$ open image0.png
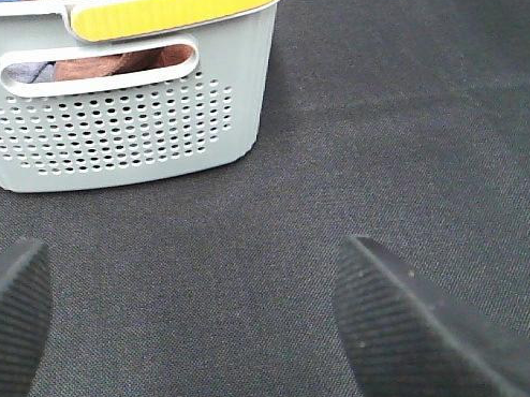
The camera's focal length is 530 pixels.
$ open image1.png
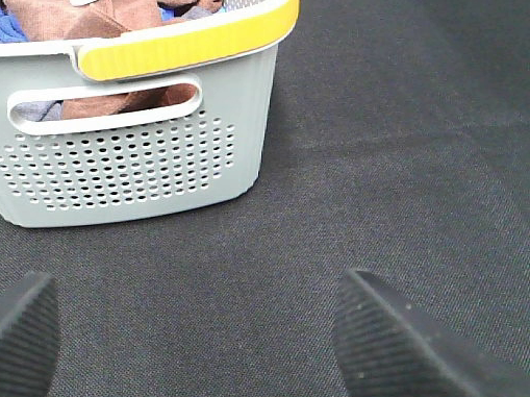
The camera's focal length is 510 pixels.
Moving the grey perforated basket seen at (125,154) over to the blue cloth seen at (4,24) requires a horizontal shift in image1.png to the left.
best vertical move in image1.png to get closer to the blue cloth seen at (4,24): up
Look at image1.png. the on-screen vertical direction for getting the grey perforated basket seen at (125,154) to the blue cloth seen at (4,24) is up
